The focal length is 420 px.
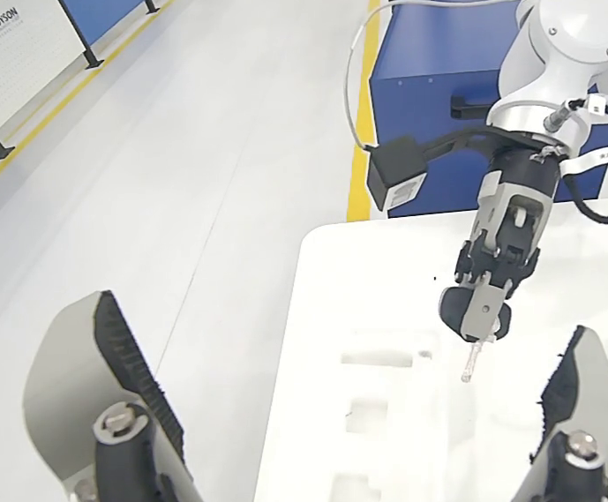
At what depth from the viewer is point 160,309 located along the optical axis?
164.8cm

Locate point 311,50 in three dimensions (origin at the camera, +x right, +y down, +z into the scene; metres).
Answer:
(0.055, -1.376, 3.093)

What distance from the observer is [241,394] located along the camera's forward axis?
4.229 feet

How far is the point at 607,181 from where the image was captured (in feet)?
5.084

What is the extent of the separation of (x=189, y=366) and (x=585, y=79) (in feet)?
4.475

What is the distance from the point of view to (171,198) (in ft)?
7.155

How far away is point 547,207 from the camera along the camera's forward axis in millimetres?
294

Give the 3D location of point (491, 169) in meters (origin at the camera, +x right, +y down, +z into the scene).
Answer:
(0.148, -0.065, 0.329)

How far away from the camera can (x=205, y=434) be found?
4.015 ft

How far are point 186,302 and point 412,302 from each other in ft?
3.868

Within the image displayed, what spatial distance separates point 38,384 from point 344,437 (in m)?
0.445

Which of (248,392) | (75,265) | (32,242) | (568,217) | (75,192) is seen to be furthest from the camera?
(75,192)

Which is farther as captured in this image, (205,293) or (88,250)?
(88,250)

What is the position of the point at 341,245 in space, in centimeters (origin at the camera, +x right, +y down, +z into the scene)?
(6.9, -0.9, 77.0)

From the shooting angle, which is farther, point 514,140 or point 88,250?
point 88,250

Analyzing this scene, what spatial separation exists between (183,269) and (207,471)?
859 millimetres

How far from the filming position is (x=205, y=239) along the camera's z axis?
6.192 ft

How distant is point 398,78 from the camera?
27.98 inches

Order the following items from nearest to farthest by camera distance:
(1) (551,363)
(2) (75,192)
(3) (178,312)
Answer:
1. (1) (551,363)
2. (3) (178,312)
3. (2) (75,192)

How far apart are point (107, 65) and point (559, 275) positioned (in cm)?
423.8

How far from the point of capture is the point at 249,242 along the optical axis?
180.1cm

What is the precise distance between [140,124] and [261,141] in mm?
980

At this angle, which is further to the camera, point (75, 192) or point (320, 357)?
point (75, 192)
